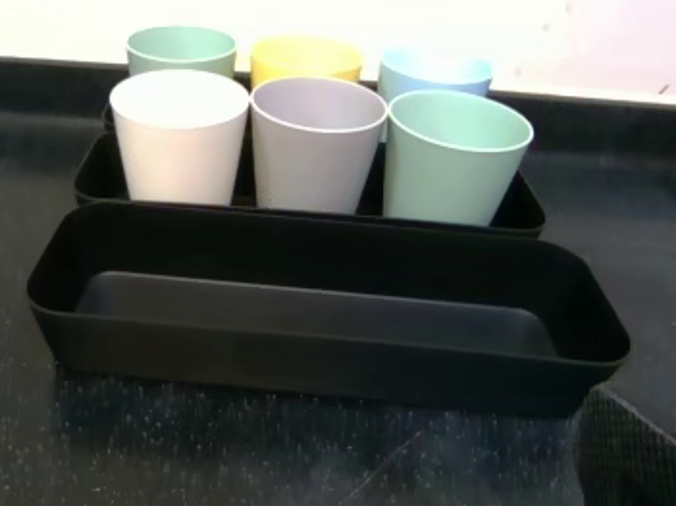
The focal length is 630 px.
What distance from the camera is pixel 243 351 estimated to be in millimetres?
263

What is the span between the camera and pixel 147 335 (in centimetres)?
25.5

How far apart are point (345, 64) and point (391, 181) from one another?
11.1 cm

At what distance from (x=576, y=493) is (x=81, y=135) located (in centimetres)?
39.7

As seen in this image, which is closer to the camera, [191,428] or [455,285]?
[191,428]

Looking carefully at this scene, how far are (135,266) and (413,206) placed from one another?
0.510 ft

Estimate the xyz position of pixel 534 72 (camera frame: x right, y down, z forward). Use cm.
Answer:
(14.5, -13.6, 48.7)

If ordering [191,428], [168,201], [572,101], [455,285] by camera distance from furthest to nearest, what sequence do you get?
[572,101]
[455,285]
[168,201]
[191,428]

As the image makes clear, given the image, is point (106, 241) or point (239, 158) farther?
point (239, 158)

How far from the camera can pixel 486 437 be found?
28.5 centimetres

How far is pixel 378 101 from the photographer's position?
13.88 inches

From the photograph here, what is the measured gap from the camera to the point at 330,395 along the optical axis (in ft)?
0.947

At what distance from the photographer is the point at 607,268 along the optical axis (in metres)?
0.404

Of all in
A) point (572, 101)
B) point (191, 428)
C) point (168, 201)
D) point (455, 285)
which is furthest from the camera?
point (572, 101)

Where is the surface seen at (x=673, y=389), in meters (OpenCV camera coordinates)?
(0.157, 0.064, 0.325)

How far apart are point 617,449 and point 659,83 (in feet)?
1.577

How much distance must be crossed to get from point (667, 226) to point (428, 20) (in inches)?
8.49

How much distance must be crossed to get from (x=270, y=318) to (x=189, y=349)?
2.71 inches

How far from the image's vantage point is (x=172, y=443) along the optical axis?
25.6 cm

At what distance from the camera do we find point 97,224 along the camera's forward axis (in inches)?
12.27

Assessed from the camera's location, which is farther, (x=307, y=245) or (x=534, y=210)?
(x=534, y=210)

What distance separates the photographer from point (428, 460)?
27.0 cm

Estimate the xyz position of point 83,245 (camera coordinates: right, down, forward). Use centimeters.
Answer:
(-13.3, -0.4, 31.3)
